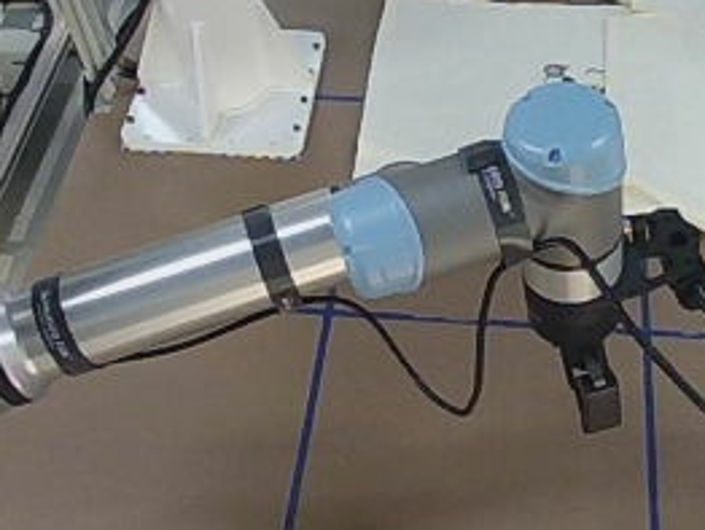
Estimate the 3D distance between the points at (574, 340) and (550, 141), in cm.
19.6
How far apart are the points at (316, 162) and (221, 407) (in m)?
0.413
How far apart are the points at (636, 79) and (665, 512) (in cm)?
71.5
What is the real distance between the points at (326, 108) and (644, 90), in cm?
47.4
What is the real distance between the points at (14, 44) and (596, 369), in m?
2.440
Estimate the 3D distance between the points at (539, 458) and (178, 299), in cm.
52.6
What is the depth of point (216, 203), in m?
1.362
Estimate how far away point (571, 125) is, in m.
0.607
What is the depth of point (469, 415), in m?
1.161
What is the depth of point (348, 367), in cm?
120.5
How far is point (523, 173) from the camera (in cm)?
61.8
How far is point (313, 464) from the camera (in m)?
1.128
